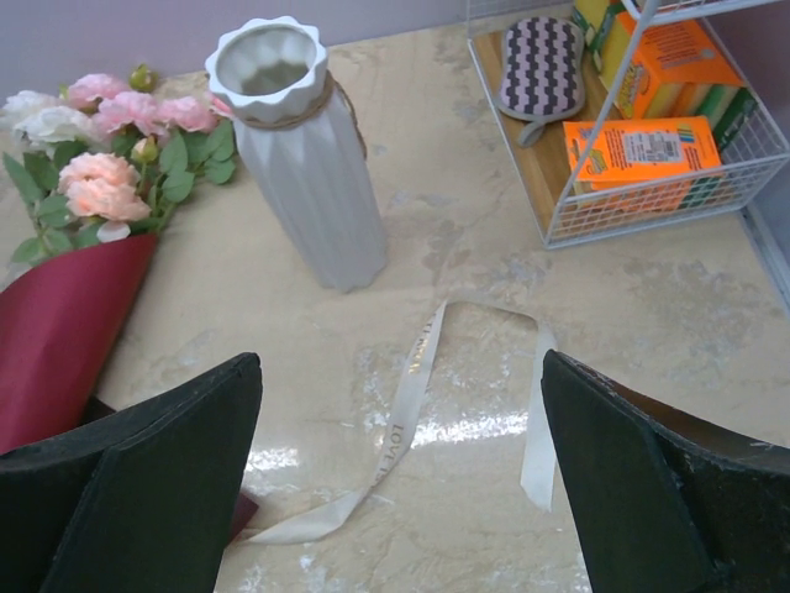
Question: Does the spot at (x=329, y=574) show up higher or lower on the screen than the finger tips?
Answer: lower

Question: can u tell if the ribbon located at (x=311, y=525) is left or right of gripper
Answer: left

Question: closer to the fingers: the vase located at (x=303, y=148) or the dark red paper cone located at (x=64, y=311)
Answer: vase

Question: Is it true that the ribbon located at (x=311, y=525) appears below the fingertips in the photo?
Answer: yes

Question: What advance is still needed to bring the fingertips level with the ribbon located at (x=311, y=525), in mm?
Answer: 31

